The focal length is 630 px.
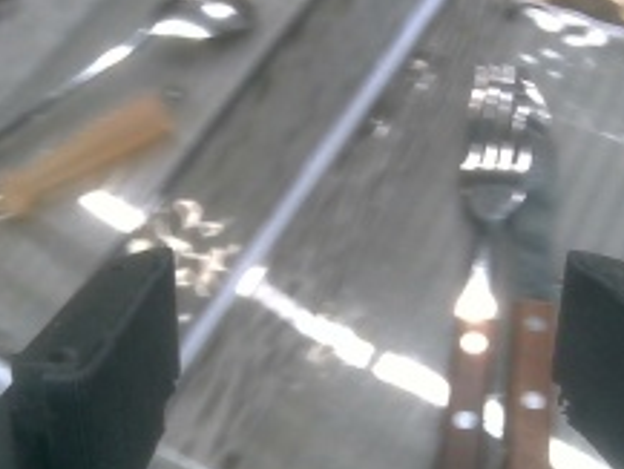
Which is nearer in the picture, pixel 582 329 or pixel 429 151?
pixel 582 329

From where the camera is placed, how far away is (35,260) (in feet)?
0.862

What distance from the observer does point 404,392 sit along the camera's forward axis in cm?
22.5

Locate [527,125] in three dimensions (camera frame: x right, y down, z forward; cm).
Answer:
(9.3, -4.7, 27.0)

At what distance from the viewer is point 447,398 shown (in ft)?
0.733

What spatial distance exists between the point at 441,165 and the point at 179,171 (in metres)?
0.123

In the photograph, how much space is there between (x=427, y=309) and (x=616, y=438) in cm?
15.5

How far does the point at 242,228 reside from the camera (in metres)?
0.243

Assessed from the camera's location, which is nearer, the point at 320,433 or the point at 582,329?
the point at 582,329

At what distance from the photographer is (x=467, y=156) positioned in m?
0.266

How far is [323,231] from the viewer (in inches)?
8.40

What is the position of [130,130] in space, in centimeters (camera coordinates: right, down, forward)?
(-7.8, -4.5, 27.0)

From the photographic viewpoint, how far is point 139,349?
0.081 metres

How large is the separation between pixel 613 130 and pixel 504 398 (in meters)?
0.126

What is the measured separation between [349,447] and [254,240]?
0.090 metres

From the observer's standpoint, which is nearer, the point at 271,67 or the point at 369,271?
the point at 271,67

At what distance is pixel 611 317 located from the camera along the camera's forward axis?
3.33 inches

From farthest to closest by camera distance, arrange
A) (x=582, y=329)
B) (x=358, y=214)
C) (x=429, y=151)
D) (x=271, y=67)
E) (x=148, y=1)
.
(x=148, y=1) > (x=429, y=151) > (x=358, y=214) > (x=271, y=67) > (x=582, y=329)

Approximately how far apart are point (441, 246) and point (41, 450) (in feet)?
0.659

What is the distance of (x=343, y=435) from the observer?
8.69 inches

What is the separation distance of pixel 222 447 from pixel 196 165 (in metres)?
0.095

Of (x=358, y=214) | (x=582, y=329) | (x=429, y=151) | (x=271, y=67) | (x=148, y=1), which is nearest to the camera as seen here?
(x=582, y=329)

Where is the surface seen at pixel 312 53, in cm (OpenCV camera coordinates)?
(0.0, -6.5, 22.6)
